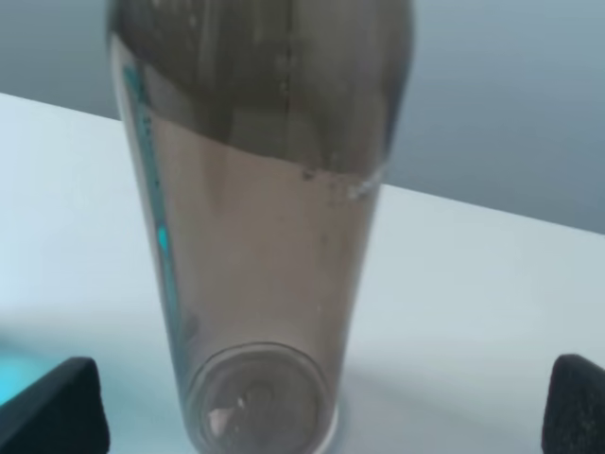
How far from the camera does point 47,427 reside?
0.104 metres

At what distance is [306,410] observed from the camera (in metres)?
0.246

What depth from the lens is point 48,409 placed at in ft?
0.341

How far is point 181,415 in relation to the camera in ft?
0.773

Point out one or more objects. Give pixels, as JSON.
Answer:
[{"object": "bottle", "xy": [266, 246]}]

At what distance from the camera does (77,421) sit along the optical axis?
0.115m

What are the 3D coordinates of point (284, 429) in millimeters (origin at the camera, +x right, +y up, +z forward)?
(-9, -84, 242)

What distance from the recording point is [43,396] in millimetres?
102

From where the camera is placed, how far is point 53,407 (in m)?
0.105

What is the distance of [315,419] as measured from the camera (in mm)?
244

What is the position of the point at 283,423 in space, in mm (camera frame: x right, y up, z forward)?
(-9, -82, 243)
